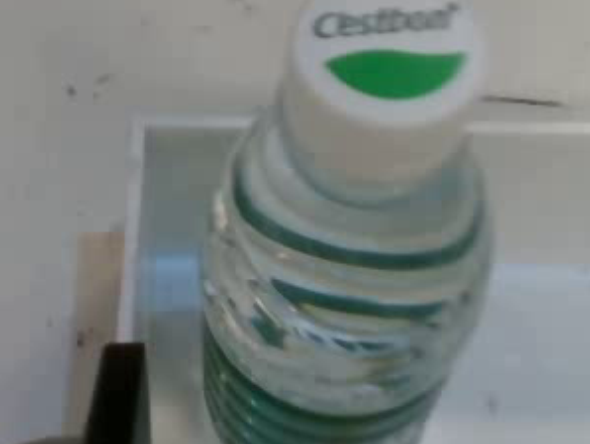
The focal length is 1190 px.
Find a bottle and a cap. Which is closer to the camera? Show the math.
Bottle: at (349, 242), depth: about 21.6 cm
Cap: at (383, 70), depth: about 18.8 cm
Depths: 18.8 < 21.6
Closer: cap
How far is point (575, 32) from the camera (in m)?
0.43
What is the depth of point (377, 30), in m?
0.19
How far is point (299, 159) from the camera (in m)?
0.21
